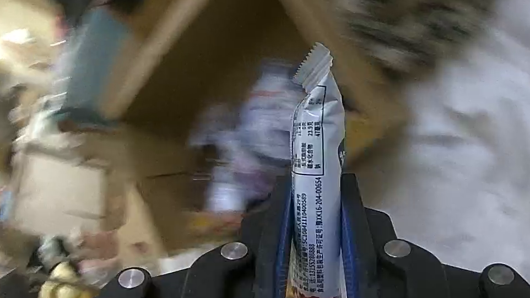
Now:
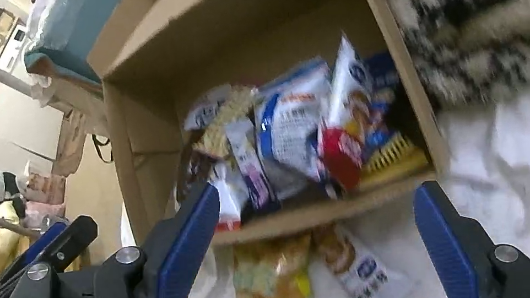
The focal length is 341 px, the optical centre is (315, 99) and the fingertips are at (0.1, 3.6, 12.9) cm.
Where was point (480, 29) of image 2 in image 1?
out of view
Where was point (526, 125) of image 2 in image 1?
[475, 73]
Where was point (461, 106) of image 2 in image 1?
[414, 70]
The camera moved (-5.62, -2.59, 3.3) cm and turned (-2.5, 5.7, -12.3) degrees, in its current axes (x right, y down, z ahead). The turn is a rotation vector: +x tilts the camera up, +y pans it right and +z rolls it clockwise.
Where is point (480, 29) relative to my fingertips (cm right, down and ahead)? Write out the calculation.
Match in image 1: out of view, so can't triangulate
Estimated depth: about 22.1 cm
Right of the camera: about 11.9 cm
Down from the camera: about -5.0 cm
From the fingertips = (right, down, depth) - fingertips = (11.9, -5.0, 22.1) - (0.1, 3.6, 12.9) = (11.8, -8.6, 9.2) cm
Would closing now pinch that exact spot? no
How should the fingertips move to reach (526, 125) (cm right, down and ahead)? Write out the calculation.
Match in image 1: (475, 73)
Lens distortion: too large to triangulate
Estimated depth: about 22.0 cm
Right of the camera: about 15.9 cm
Down from the camera: about 2.0 cm
From the fingertips = (right, down, depth) - fingertips = (15.9, 2.0, 22.0) - (0.1, 3.6, 12.9) = (15.8, -1.6, 9.1) cm
Would closing now pinch that exact spot? no
